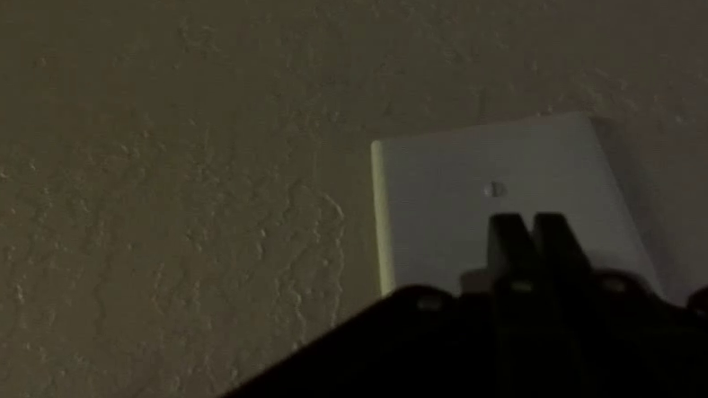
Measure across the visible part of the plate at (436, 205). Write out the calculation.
Actual size ~ 8.2 cm
Edges: (376, 219), (625, 201)
Size in the image = sqrt((625 - 376)**2 + (219 - 201)**2) = 250 px
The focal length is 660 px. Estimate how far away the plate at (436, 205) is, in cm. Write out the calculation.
Distance from the camera = focal length * actual size / size in the image = 660 * 8.2 / 250 = 21.6 cm
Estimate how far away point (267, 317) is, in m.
0.20
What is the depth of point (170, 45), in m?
0.31
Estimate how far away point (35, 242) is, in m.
0.23
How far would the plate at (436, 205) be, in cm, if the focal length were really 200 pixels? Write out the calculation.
Distance from the camera = focal length * actual size / size in the image = 200 * 8.2 / 250 = 6.6 cm
